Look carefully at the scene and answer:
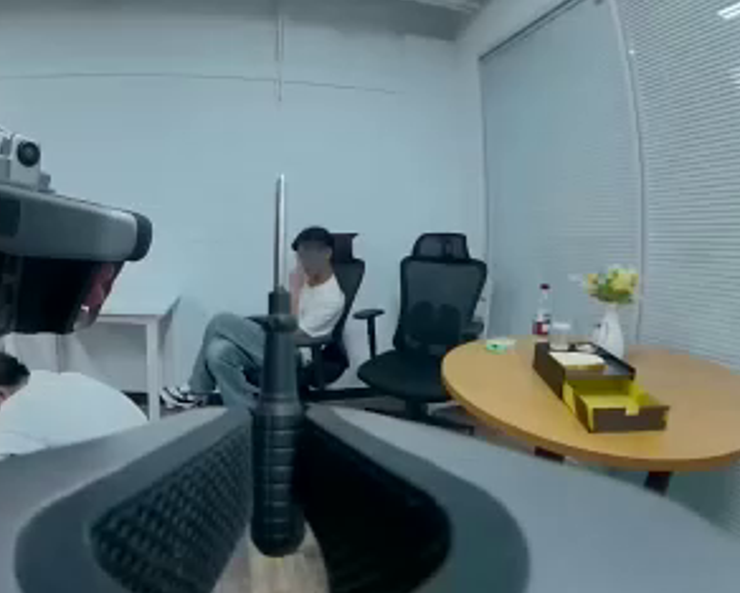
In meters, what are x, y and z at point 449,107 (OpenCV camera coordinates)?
(0.635, -1.362, 2.622)

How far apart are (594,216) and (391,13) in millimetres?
2032

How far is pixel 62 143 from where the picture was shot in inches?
69.10

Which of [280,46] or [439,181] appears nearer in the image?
[280,46]

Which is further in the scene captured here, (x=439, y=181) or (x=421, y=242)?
(x=439, y=181)

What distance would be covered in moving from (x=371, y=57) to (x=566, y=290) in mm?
1974

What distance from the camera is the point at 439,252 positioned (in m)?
2.34

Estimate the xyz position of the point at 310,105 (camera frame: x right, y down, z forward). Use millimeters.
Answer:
(-363, -1261, 2289)

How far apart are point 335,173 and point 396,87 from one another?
80.3cm

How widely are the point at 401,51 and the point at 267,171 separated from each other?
53.76 inches

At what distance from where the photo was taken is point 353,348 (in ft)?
8.33

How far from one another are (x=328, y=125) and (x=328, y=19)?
0.83m

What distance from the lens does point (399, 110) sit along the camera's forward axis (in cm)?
249.8

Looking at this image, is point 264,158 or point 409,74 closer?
point 264,158

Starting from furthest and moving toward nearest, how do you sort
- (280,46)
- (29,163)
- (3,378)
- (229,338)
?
1. (280,46)
2. (229,338)
3. (3,378)
4. (29,163)

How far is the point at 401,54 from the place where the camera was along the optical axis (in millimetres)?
2462

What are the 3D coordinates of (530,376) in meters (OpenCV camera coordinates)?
(0.486, 0.247, 1.167)

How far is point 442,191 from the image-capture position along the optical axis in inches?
104.92

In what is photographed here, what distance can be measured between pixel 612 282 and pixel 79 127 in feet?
9.34

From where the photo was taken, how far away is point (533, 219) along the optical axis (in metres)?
2.18

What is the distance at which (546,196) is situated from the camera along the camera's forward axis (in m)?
2.07

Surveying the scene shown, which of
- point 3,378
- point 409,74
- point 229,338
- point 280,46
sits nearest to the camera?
point 3,378

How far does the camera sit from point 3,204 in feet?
0.41
